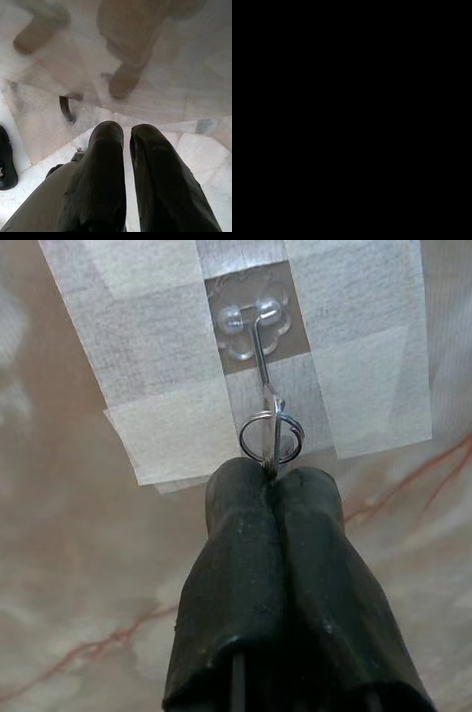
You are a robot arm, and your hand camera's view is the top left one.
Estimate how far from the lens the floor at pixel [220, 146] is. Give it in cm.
65.7 cm
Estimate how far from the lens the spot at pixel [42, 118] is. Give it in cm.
62.7 cm
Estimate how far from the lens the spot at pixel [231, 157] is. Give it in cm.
65.9 cm
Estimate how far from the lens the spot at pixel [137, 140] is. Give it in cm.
9.2 cm
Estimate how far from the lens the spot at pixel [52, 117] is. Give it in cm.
62.7 cm
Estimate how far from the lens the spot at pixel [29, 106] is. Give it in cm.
62.4 cm
